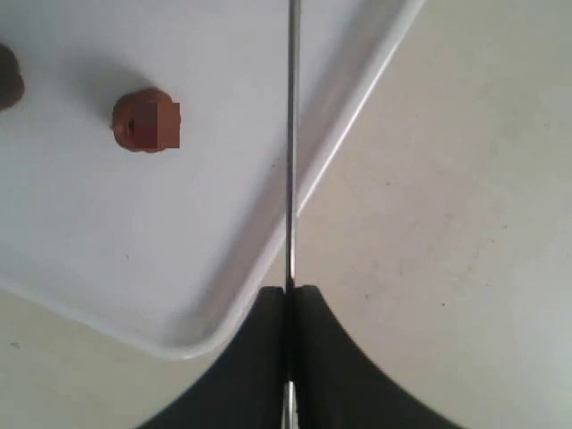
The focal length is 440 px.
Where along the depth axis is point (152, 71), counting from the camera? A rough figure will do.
7 inches.
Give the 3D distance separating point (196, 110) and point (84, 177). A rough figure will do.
2 inches.
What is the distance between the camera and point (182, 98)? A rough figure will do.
7 inches.
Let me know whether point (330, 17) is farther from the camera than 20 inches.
Nope.
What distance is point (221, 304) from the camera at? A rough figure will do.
8 inches.
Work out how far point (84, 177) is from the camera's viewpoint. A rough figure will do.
8 inches.
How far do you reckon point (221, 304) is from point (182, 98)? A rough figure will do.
4 inches.
